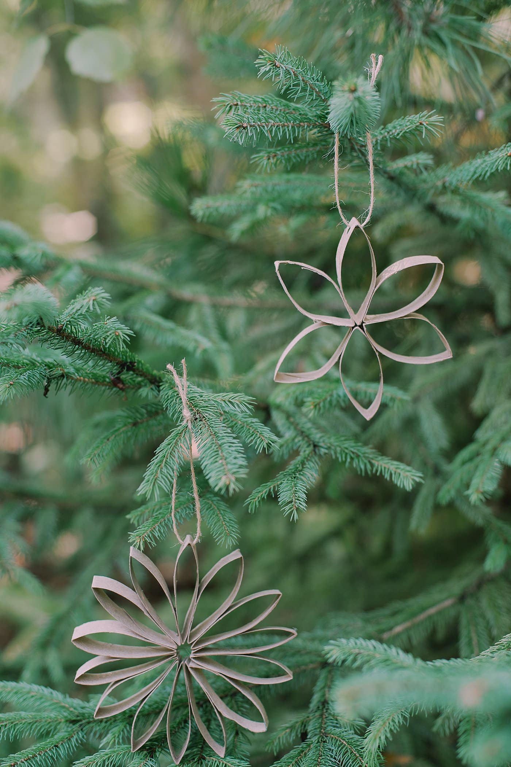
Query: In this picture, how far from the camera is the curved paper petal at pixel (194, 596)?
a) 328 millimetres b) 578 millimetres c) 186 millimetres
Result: a) 328 millimetres
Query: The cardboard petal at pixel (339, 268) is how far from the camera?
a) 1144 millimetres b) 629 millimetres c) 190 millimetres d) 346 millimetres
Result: d) 346 millimetres
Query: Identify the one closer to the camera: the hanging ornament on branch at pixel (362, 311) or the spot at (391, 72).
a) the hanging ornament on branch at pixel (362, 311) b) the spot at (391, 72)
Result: a) the hanging ornament on branch at pixel (362, 311)
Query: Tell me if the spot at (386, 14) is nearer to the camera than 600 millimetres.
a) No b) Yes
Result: b) Yes
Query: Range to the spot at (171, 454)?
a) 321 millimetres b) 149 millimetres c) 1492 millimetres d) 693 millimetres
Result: a) 321 millimetres
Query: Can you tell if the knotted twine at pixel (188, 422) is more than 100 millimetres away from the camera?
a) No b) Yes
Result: b) Yes
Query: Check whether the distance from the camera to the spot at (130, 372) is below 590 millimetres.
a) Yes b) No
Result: a) Yes
